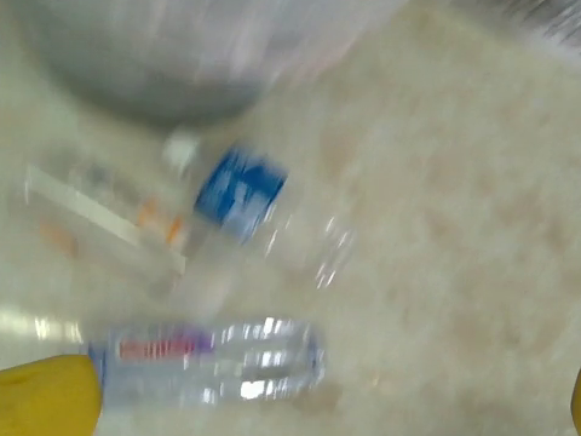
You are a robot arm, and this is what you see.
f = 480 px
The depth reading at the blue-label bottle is 34 cm.
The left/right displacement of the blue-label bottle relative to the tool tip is 7 cm to the left.
